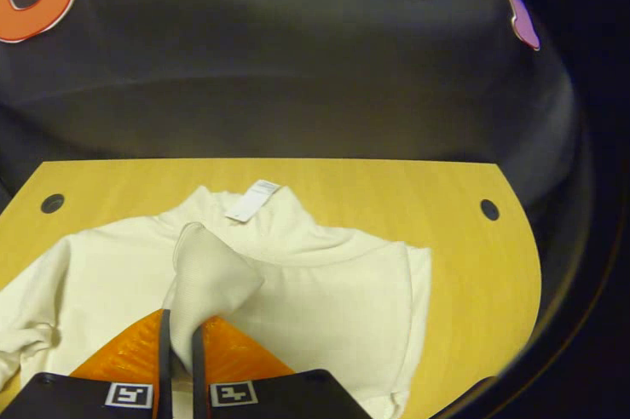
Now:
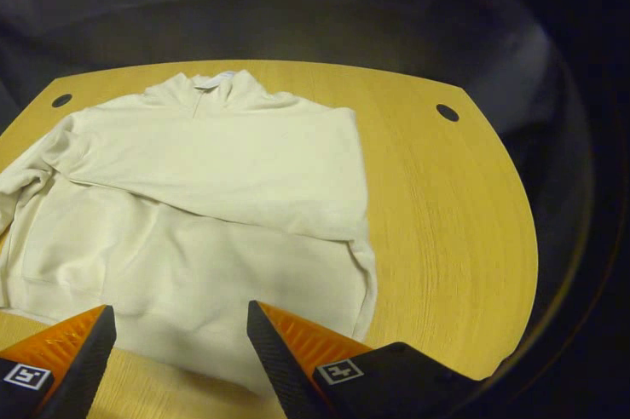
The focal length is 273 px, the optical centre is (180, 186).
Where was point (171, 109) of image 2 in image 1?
[199, 247]
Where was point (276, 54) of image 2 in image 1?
[316, 149]
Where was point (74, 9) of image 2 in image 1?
[62, 80]
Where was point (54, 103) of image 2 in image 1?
[45, 205]
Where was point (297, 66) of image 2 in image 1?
[340, 166]
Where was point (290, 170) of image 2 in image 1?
[349, 349]
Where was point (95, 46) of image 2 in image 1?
[89, 128]
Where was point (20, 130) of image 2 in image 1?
[5, 237]
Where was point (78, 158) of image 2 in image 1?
[86, 314]
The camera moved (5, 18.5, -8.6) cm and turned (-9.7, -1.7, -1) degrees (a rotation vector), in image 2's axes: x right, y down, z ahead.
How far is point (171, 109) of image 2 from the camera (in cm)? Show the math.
In image 1: (199, 247)
Lens distortion: too large to triangulate
Depth by eye: about 45.9 cm
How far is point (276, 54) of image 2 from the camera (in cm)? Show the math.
In image 1: (316, 149)
Lens distortion: too large to triangulate
Depth by eye: about 51.1 cm
